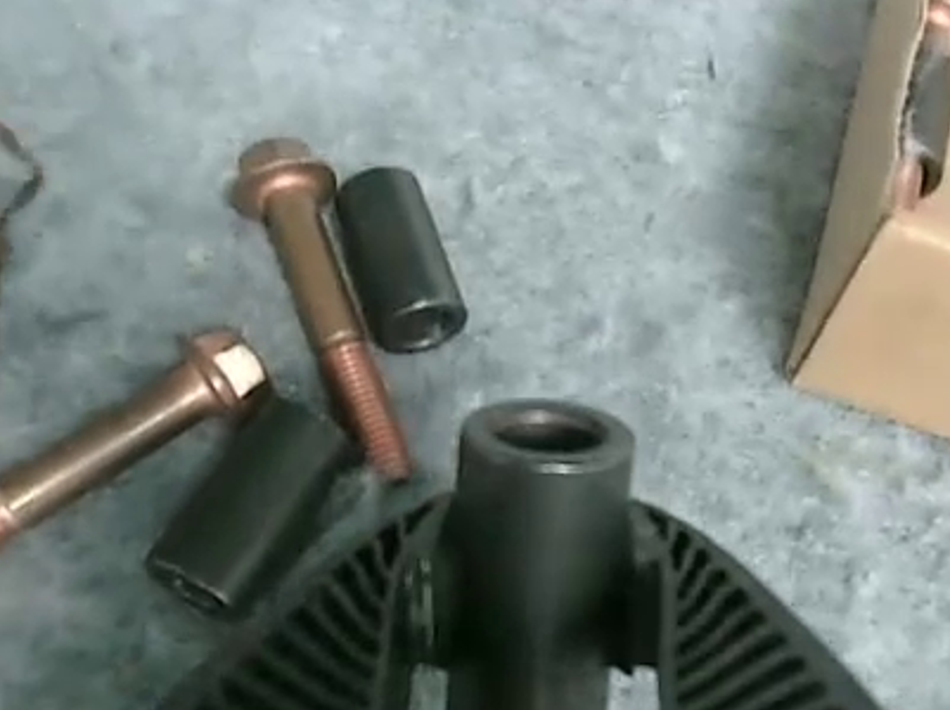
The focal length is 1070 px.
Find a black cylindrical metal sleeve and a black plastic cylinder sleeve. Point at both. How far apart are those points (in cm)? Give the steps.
Black cylindrical metal sleeve: at (249, 517), depth ≈ 17.5 cm
Black plastic cylinder sleeve: at (403, 280), depth ≈ 20.2 cm
Offset in the image plane ≈ 4.5 cm
Depth offset = 20.2 − 17.5 = 2.7 cm
Total distance = √(offset in the image plane² + depth offset²) = √(4.5² + 2.7²) = 5.2 cm
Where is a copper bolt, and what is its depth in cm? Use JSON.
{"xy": [219, 375], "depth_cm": 18.9}
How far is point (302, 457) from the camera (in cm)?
18.3
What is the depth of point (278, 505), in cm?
17.8
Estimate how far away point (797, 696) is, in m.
0.10
